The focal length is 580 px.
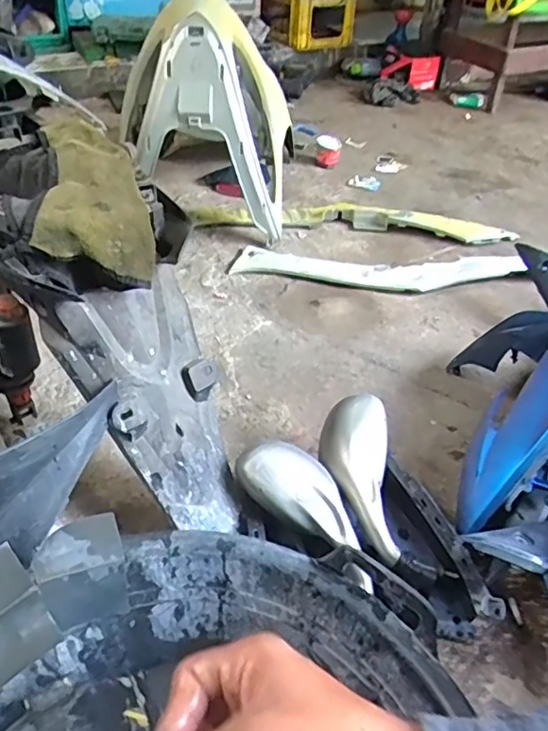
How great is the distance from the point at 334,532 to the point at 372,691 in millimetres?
254

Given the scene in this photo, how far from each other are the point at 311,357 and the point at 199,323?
0.24 metres

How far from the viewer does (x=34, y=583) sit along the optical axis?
498 mm

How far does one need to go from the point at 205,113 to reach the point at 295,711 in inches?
46.72

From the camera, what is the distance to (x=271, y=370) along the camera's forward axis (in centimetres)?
107.4

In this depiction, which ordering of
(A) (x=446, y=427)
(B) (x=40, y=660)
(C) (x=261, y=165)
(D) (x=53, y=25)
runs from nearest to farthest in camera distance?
(B) (x=40, y=660) < (A) (x=446, y=427) < (C) (x=261, y=165) < (D) (x=53, y=25)

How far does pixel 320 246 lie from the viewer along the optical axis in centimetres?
139.1

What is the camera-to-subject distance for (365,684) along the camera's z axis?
1.635ft

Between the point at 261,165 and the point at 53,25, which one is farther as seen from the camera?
the point at 53,25

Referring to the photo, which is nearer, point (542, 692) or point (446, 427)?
point (542, 692)

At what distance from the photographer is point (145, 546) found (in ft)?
1.75

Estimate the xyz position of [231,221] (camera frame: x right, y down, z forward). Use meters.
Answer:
(-0.106, -0.356, 1.440)

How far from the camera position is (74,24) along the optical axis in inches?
80.87

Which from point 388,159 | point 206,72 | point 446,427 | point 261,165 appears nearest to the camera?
point 446,427

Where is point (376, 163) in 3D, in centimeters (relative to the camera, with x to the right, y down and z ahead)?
(30.5, -60.1, 173.6)

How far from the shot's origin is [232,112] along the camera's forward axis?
1227 mm

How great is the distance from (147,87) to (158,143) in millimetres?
129

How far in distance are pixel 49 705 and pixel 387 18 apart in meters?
2.42

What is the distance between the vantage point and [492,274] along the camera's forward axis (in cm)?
132.5

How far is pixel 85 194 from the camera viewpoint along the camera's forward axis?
1.968ft

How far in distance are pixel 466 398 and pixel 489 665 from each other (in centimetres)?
44.6

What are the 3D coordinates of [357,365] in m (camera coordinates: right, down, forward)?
(0.156, -0.001, 1.084)

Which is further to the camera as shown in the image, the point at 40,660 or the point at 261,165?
the point at 261,165
